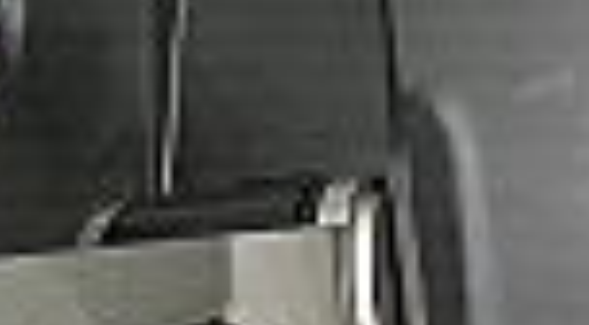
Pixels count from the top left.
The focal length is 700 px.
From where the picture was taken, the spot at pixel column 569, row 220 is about 40.3 cm away.
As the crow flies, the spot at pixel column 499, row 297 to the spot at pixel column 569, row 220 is 6.0 cm.
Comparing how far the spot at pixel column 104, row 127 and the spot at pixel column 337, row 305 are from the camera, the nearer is the spot at pixel column 337, row 305.
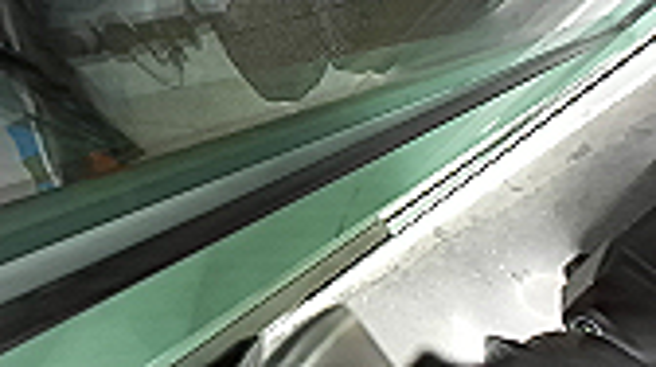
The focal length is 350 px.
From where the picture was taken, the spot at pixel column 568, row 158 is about 87.2 cm away.
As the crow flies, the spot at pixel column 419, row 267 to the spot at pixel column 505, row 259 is 24.9 cm.
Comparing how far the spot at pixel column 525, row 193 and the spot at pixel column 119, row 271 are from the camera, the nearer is the spot at pixel column 119, row 271.
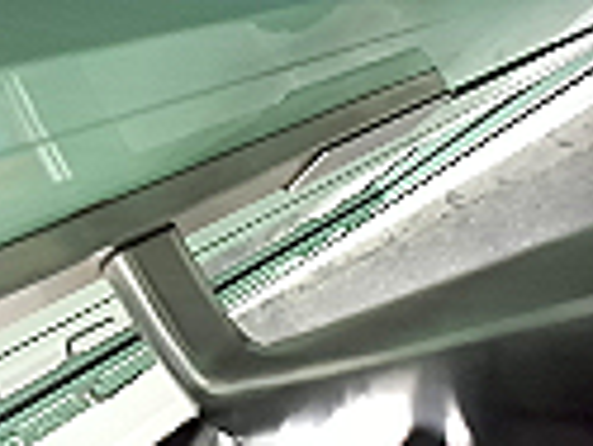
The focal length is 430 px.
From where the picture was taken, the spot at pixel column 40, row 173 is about 8.6 cm away.
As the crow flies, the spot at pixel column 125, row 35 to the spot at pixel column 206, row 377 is 8.3 cm.
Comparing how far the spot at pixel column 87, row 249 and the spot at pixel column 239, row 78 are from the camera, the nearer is the spot at pixel column 239, row 78.
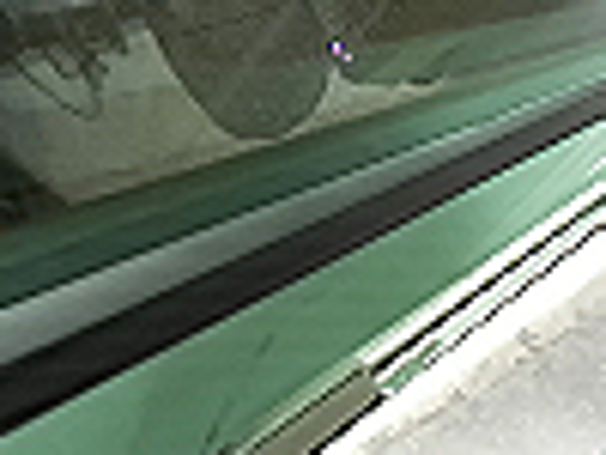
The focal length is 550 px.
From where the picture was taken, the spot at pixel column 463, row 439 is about 120.3 cm away.
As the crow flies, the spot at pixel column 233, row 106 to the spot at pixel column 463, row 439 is 120.7 cm.
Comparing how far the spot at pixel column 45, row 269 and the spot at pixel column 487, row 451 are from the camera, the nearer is the spot at pixel column 45, row 269.
